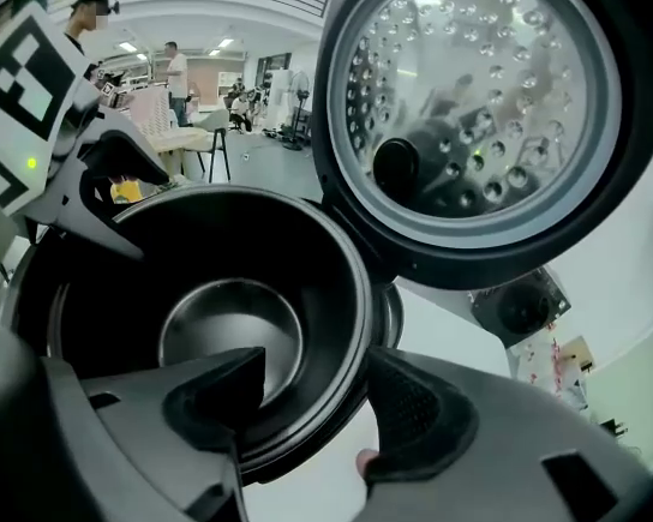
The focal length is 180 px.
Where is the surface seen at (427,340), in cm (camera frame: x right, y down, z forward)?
(22.8, 17.7, 36.2)

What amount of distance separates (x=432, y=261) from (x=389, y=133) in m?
0.112

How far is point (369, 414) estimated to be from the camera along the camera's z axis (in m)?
0.234

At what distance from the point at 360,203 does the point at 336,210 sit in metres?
0.034

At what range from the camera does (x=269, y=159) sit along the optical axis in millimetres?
2529

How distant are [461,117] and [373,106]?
0.268 ft

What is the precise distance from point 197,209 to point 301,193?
209.8cm

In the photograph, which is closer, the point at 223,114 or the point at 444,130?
the point at 444,130

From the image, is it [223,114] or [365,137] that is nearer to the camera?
[365,137]

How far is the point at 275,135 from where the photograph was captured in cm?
330.2

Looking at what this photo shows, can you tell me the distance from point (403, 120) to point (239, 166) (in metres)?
2.659

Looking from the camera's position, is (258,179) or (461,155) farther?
(258,179)

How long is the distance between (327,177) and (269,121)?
16.189 ft

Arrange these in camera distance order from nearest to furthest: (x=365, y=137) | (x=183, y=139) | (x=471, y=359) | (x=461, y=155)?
(x=461, y=155) → (x=365, y=137) → (x=471, y=359) → (x=183, y=139)

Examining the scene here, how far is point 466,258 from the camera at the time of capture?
0.332 ft

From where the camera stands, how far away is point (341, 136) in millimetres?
170

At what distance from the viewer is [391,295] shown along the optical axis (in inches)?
7.03

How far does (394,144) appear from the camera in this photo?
0.426 feet

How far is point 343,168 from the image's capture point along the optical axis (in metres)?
0.179

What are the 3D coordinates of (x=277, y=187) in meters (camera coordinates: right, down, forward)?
(-0.576, -0.875, 2.027)

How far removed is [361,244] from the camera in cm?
17.9

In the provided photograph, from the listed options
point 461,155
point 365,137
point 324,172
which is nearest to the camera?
point 461,155

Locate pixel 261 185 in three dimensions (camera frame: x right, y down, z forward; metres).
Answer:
(-0.767, -0.894, 1.967)
